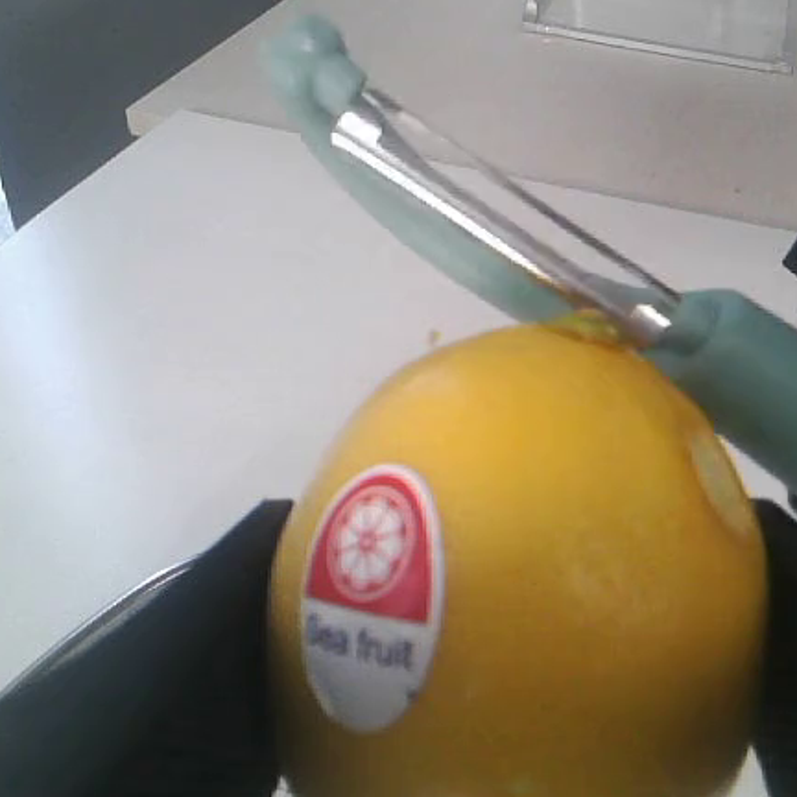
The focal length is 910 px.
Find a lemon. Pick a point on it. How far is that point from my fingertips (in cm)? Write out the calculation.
Where the fingertips would meet: at (517, 562), depth ≈ 12.0 cm
Lemon: at (541, 633), depth ≈ 8.2 cm
Ahead = object depth − fingertip depth = 8.2 − 12.0 = -3.8 cm
Right of the fingertips ≈ 0.2 cm
Down from the fingertips ≈ -0.4 cm
Total distance = √(ahead² + right² + down²) = √((-3.8)² + 0.2² + (-0.4)²) = 3.8 cm
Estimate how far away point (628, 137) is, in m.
0.66
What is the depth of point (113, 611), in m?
0.33
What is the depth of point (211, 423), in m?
0.40
